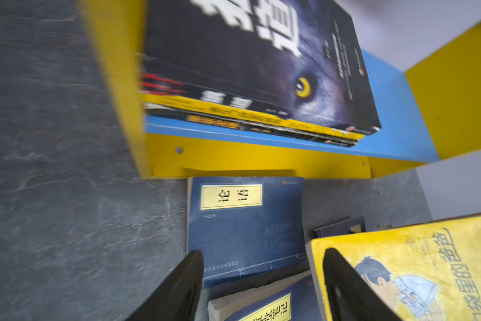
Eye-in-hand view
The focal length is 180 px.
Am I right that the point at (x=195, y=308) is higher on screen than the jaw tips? no
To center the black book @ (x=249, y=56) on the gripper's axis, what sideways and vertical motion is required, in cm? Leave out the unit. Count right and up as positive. [-0.6, 9.1]
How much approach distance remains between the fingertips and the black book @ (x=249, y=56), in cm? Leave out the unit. 7.8
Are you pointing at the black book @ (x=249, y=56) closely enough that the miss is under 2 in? no
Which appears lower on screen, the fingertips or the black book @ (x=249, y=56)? the fingertips
